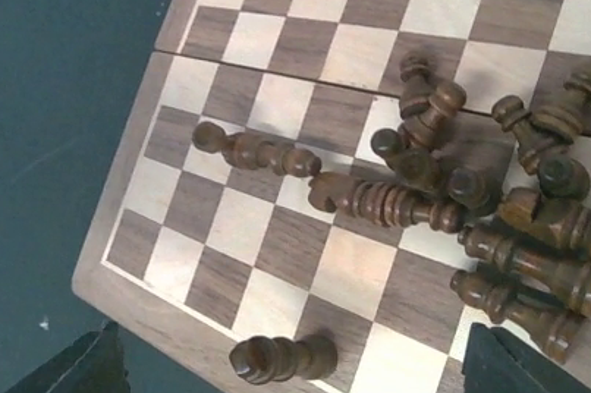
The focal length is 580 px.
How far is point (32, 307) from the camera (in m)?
0.37
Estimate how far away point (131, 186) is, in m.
0.31
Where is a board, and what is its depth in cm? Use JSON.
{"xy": [302, 24], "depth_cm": 27.4}
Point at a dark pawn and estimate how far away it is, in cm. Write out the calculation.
Pixel: (263, 358)
Edges: (282, 337), (283, 379)
Apparent span = sqrt((283 - 282)^2 + (379 - 337)^2) = 42 px
True span ≈ 1.4 cm
Distance = focal length * true span / apparent span = 580 * 1.4 / 42 = 19.3 cm
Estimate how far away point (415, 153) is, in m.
0.20
